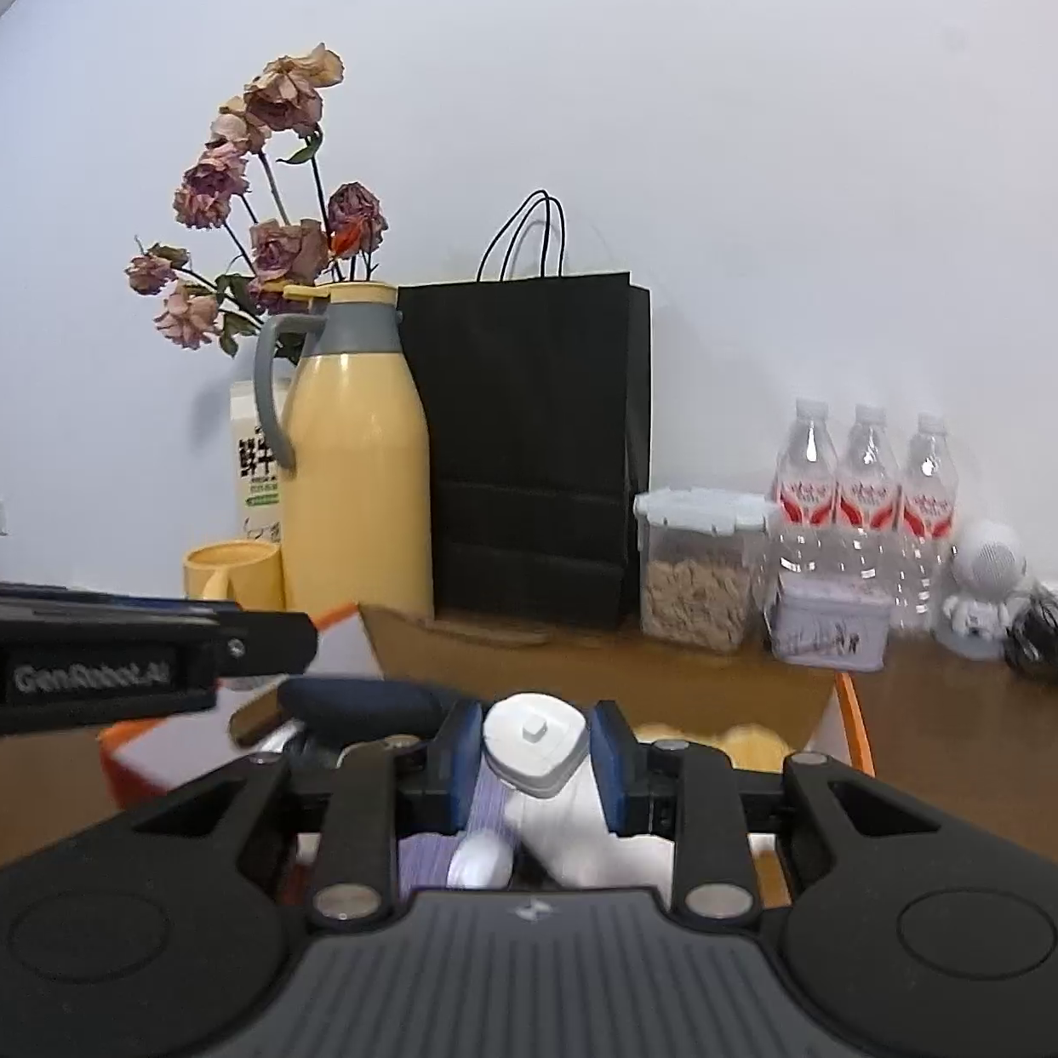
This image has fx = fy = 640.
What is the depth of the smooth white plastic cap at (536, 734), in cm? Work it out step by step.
True span ~ 2.3 cm
Edges: (510, 786), (555, 698)
Span in the image = sqrt((555 - 510)**2 + (786 - 698)**2) = 99 px
Depth = focal length * true span / span in the image = 640 * 2.3 / 99 = 14.9 cm
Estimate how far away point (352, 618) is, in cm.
42.6
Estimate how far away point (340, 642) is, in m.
0.411
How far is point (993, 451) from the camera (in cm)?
52.3
